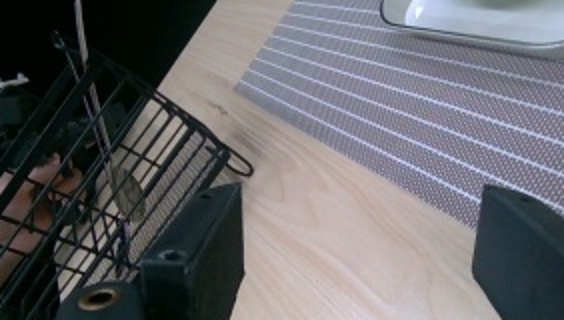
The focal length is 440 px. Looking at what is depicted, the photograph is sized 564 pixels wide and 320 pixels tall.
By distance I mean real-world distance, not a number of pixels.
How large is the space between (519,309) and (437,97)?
175 millimetres

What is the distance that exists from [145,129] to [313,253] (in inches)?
13.47

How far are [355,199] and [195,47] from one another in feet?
1.237

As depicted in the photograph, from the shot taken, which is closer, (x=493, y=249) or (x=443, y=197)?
(x=493, y=249)

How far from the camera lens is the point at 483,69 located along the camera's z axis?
0.736ft

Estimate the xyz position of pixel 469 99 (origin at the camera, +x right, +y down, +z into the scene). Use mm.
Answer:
(98, -32, 222)

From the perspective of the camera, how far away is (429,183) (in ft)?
0.702

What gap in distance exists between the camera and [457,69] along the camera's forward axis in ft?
0.780

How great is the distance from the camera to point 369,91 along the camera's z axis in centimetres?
28.2

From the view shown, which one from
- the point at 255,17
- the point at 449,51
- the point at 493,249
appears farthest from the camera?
the point at 255,17

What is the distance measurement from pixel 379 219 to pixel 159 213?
245mm

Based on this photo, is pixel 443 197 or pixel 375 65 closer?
pixel 443 197

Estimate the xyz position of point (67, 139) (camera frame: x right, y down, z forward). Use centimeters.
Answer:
(-21.1, -2.0, 44.7)

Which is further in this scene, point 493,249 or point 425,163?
point 425,163

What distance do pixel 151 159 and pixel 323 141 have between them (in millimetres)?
254

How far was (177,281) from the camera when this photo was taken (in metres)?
0.069

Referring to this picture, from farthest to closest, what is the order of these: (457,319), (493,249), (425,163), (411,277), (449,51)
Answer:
1. (449,51)
2. (425,163)
3. (411,277)
4. (457,319)
5. (493,249)

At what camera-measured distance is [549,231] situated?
0.073 meters

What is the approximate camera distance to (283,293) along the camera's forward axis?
0.818 feet

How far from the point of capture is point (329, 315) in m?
0.219

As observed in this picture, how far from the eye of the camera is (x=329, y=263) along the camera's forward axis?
0.236 metres

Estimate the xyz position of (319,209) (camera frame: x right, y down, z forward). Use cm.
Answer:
(2.3, 3.0, 26.2)

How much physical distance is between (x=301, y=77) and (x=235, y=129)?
76 mm
